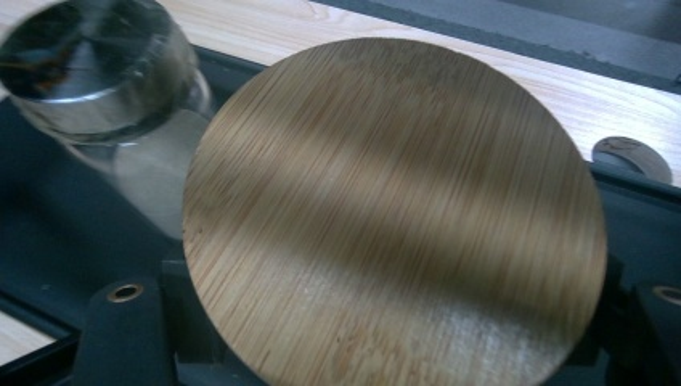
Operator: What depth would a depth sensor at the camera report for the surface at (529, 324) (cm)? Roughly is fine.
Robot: Approximately 6 cm.
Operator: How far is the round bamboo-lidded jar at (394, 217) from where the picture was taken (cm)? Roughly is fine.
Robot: 7 cm from the camera.
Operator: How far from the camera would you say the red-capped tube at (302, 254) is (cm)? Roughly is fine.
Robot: I don't see a red-capped tube.
